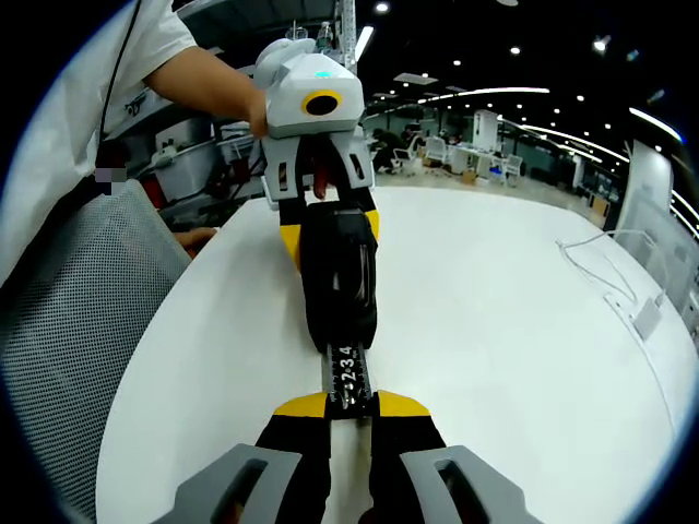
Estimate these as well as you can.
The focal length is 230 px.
Could you estimate how far the spot at <505, 235> is from the camera? Answer in cm. No need to be exact.
=> approximately 31 cm
Straight-line distance, the spot at <391, 191> to the spot at <441, 92>? Answer in cm. No need to be exact.
=> approximately 524 cm
Range to the spot at <391, 191>? Answer in cm. No need to be exact.
=> approximately 47 cm
